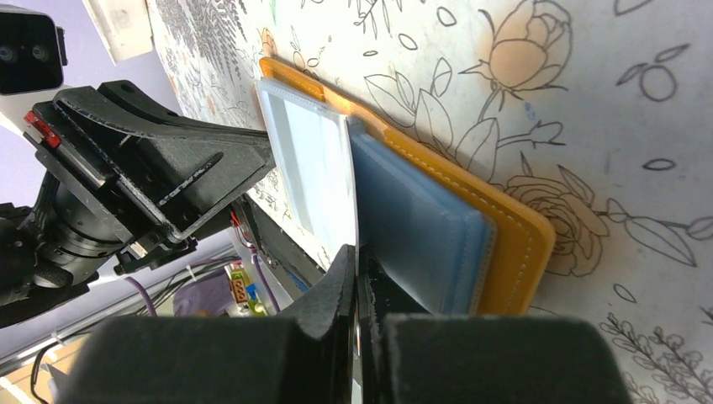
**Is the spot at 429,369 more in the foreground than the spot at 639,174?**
Yes.

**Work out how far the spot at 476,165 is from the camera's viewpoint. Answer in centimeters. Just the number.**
9.6

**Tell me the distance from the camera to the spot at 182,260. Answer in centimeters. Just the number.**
80.5

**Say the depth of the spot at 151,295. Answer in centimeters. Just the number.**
77.4

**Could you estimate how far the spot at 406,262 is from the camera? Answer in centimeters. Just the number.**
12.0

